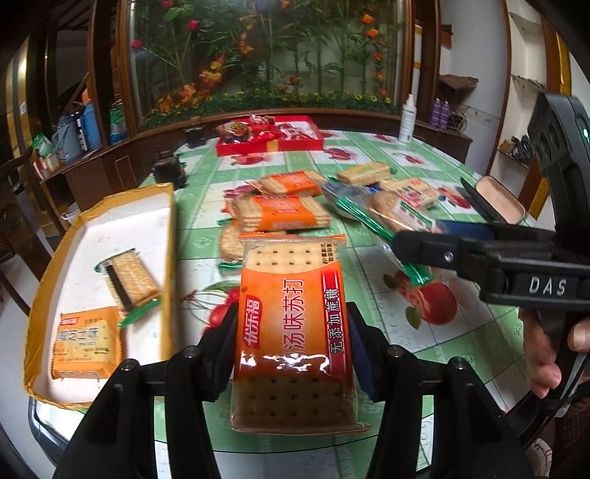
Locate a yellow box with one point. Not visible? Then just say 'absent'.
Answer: (168, 235)
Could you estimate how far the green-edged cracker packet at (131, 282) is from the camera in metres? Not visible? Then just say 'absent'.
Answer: 0.181
